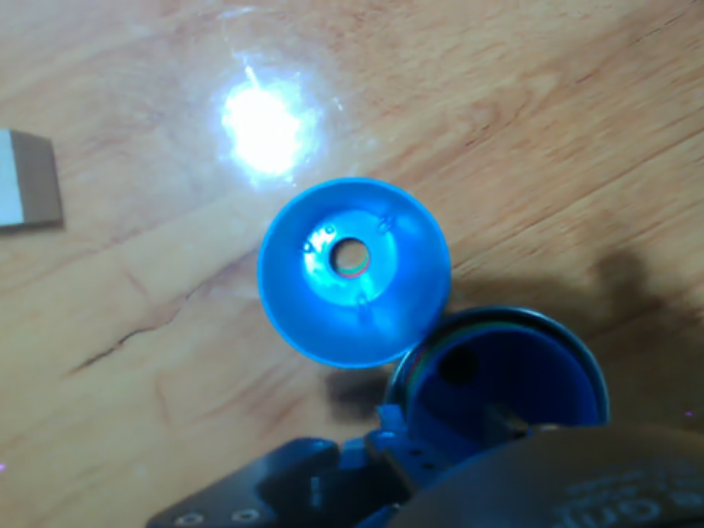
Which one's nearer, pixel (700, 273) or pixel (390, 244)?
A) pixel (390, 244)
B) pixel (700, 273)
A
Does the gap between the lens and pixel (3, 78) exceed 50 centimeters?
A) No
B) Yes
A
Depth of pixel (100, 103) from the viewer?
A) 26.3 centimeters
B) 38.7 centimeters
B
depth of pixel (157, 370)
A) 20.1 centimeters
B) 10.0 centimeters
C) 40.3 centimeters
C
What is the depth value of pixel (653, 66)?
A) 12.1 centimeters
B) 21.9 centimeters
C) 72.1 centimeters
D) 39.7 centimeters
D
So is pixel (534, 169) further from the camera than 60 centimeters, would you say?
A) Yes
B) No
B
